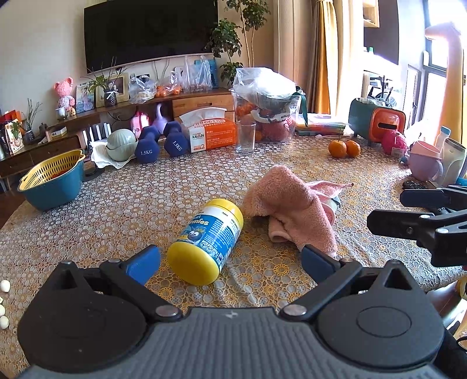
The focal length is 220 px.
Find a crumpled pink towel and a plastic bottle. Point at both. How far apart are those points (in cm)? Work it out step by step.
Crumpled pink towel: pixel (289, 209), depth ≈ 29.4 cm
Plastic bottle: pixel (207, 239), depth ≈ 22.7 cm
Offset across the image ≈ 10.9 cm
Depth offset = 29.4 - 22.7 = 6.7 cm
Total distance = sqrt(offset across the image^2 + depth offset^2) = sqrt(10.9^2 + 6.7^2) = 12.8 cm
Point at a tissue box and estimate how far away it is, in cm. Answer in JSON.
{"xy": [213, 131], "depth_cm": 56.4}
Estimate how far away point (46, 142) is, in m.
1.352
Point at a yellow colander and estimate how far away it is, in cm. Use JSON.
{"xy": [53, 180], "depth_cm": 32.5}
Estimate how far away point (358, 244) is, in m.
0.286
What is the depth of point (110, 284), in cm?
7.5
